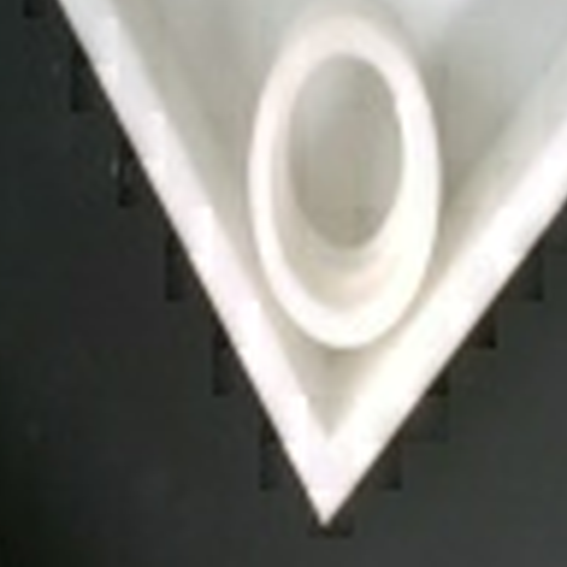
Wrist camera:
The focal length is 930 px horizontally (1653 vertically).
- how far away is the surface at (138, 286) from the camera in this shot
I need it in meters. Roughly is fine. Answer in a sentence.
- The camera sees the surface at (138, 286) at a depth of 0.19 metres.
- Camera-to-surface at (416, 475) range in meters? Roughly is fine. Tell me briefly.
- The depth of the surface at (416, 475) is 0.19 metres.
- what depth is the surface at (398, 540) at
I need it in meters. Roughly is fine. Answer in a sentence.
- The estimated depth of the surface at (398, 540) from the camera is 0.20 metres.
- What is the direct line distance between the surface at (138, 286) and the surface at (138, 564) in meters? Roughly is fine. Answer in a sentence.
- The estimated distance from the surface at (138, 564) to the surface at (138, 286) is 0.03 metres.
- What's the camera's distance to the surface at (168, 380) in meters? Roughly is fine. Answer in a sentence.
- The camera is separated from the surface at (168, 380) by 0.19 metres.
